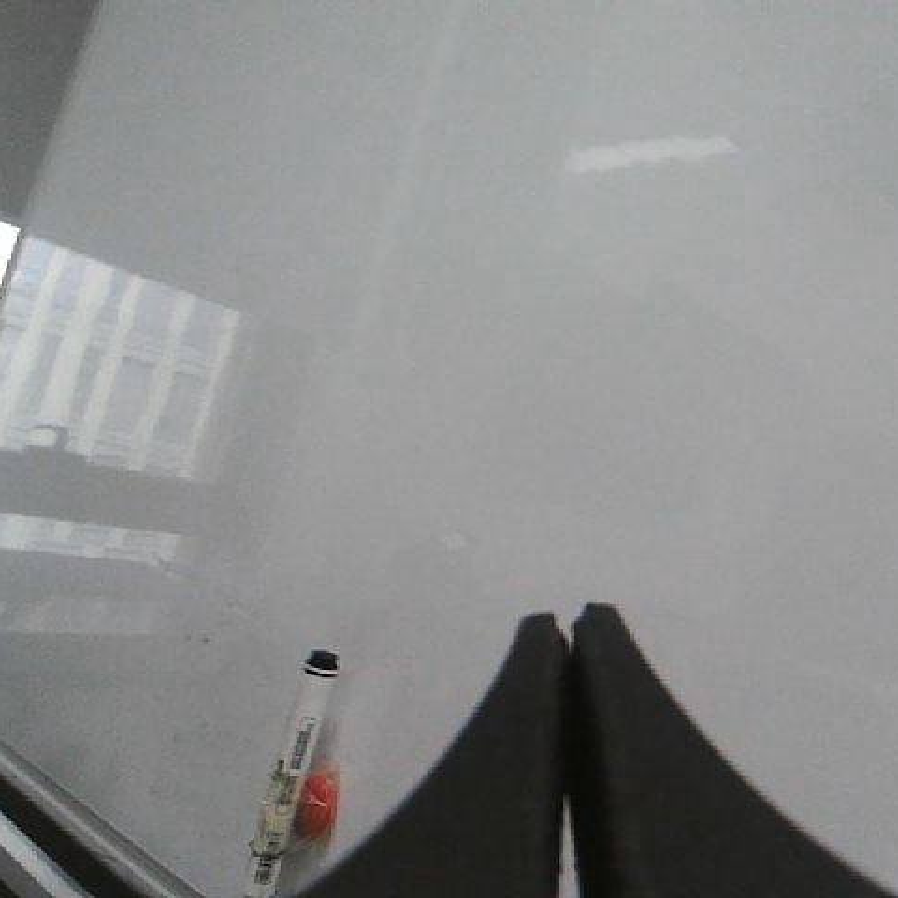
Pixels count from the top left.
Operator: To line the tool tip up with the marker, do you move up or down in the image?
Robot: down
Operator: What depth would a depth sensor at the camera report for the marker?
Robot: 41.8 cm
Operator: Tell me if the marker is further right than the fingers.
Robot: nope
